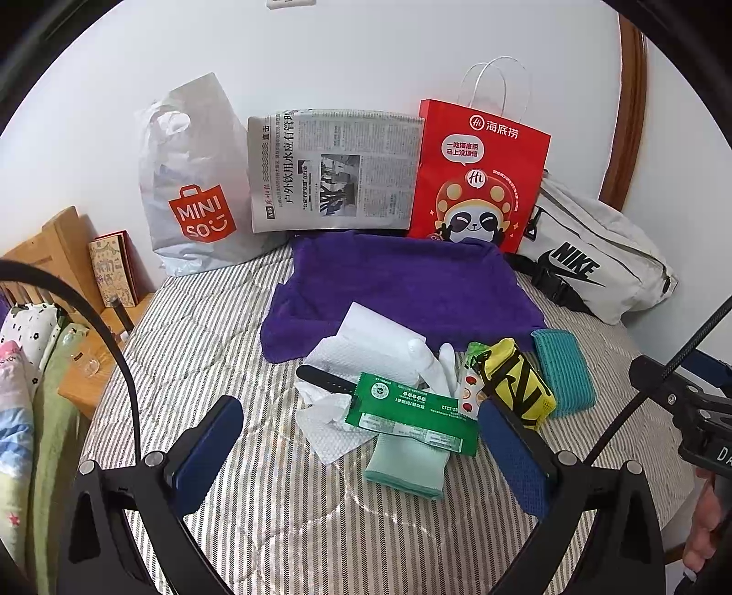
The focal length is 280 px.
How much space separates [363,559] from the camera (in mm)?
165

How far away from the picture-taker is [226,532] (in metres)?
0.17

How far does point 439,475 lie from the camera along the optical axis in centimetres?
21.2

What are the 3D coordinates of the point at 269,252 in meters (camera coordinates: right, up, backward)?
(-0.163, 0.116, -0.474)

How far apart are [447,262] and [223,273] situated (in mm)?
383

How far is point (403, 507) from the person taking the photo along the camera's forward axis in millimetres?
201

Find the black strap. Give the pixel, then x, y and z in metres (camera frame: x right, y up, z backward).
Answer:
(326, 379), at (-0.036, -0.064, -0.284)

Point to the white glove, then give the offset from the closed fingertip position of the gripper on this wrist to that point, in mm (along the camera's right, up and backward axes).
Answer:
[435,366], offset (68, -10, -117)

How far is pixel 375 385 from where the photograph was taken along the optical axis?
0.859 feet

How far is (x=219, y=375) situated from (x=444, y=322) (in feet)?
0.95

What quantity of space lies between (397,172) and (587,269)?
1.251 feet

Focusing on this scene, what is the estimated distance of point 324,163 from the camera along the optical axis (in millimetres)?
389

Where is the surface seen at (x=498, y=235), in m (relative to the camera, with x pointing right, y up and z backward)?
(0.259, 0.154, -0.468)

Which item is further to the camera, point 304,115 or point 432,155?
point 432,155

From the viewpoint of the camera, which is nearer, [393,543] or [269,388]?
[393,543]

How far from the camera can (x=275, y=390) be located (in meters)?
0.28

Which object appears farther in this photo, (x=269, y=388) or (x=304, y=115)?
(x=304, y=115)

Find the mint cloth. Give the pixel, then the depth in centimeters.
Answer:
(407, 467), 21.9 centimeters

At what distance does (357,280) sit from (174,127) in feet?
1.11

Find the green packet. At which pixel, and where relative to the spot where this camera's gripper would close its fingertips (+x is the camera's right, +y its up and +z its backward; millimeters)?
(412, 414), offset (47, -55, -114)

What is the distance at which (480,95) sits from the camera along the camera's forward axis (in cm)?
36.1
